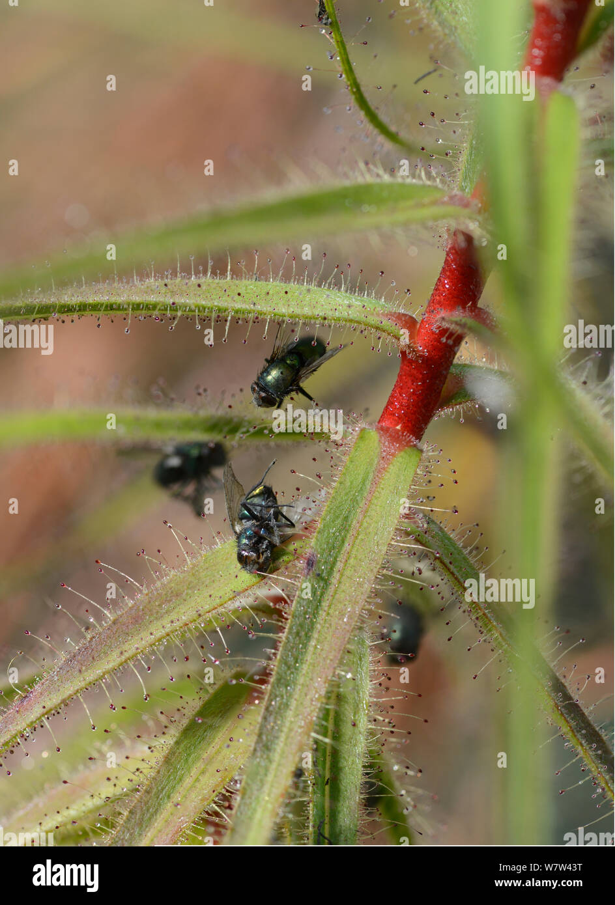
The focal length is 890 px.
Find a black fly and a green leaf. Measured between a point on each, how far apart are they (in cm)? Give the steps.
Black fly: at (255, 520), depth ≈ 8.0 cm
Green leaf: at (322, 622), depth ≈ 6.6 cm
Offset in the image plane ≈ 0.9 cm
Depth offset = 8.0 − 6.6 = 1.4 cm
Total distance = √(offset in the image plane² + depth offset²) = √(0.9² + 1.4²) = 1.7 cm
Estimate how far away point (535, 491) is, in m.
0.046
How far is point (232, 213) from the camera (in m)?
0.057
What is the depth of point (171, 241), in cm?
5.6
